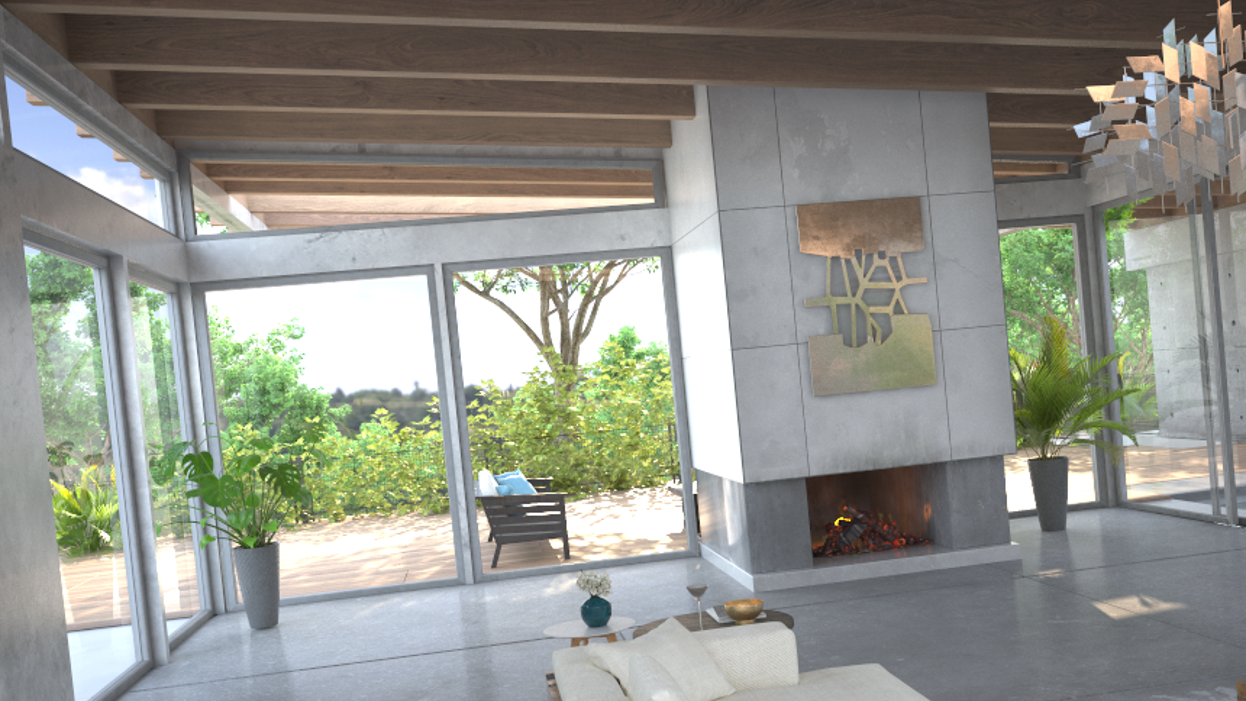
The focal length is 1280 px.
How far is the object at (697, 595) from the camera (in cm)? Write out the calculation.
Edge pixels: (702, 583), (699, 629)
True span ≈ 19.7 cm
Span in the image = √((702 − 699)² + (629 − 583)²) = 46 px
Distance = focal length × true span ÷ span in the image = 1280 × 19.7 ÷ 46 = 548.2 cm
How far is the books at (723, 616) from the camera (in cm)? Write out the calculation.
Edge pixels: (707, 609), (764, 614)
True span ≈ 26.7 cm
Span in the image = √((764 − 707)² + (614 − 609)²) = 57 px
Distance = focal length × true span ÷ span in the image = 1280 × 26.7 ÷ 57 = 599.6 cm
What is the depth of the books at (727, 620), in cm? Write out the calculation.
Edge pixels: (705, 611), (765, 617)
True span ≈ 28.1 cm
Span in the image = √((765 − 705)² + (617 − 611)²) = 60 px
Distance = focal length × true span ÷ span in the image = 1280 × 28.1 ÷ 60 = 599.5 cm
